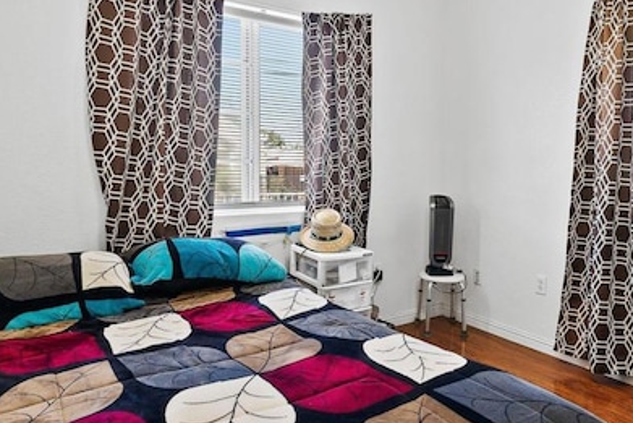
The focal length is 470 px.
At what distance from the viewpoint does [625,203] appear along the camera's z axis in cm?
248

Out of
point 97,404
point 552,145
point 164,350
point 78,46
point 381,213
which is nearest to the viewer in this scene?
point 97,404

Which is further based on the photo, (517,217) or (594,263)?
(517,217)

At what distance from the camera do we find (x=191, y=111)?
2703 mm

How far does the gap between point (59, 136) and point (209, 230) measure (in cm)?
89

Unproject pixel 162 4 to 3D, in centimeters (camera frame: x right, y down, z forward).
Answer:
(-82, -113, 259)

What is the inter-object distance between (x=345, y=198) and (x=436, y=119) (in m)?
1.10

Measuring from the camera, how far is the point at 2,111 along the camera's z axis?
91.3 inches

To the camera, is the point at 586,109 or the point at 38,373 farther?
the point at 586,109

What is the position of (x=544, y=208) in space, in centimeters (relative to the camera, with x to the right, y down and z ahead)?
(153, -2, 301)

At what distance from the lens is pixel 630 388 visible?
8.29 ft

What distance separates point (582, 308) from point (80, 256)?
8.91 ft

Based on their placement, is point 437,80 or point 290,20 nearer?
point 290,20

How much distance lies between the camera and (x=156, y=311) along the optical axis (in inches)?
80.9

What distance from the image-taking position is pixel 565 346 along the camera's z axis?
9.20 feet

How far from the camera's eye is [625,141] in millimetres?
2461

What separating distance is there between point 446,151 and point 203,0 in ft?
6.95

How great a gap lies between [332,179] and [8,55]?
1.86m

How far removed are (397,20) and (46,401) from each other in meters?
3.15

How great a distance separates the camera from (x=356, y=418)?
116 cm

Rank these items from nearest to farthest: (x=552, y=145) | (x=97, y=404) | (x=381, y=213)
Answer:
(x=97, y=404) → (x=552, y=145) → (x=381, y=213)

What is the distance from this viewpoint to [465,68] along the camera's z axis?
11.6 feet

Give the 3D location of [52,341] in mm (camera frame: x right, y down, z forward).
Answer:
(-907, 446, 1759)
